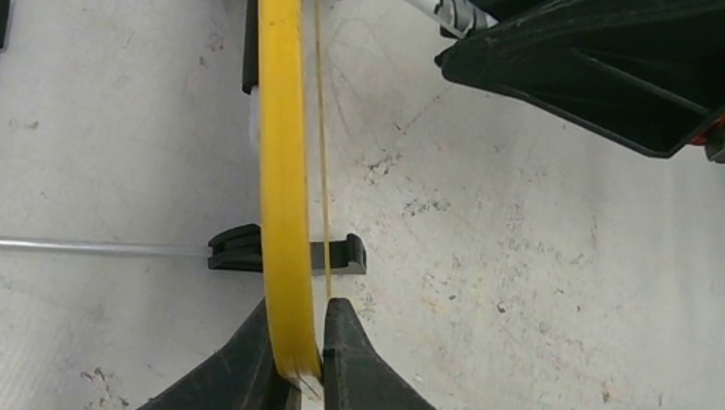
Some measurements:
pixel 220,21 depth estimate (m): 0.326
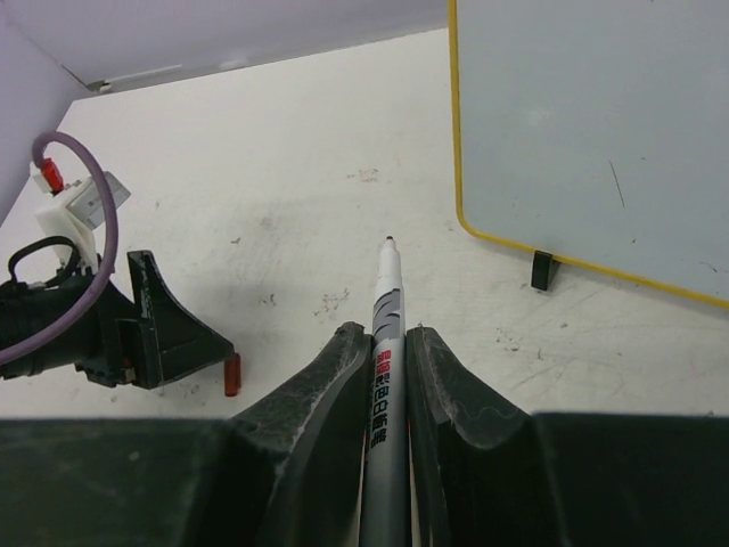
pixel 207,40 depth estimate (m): 0.737
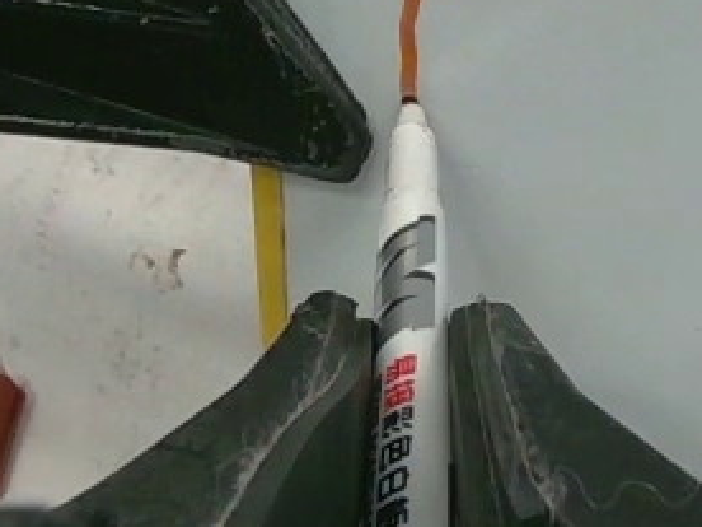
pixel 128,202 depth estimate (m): 0.376
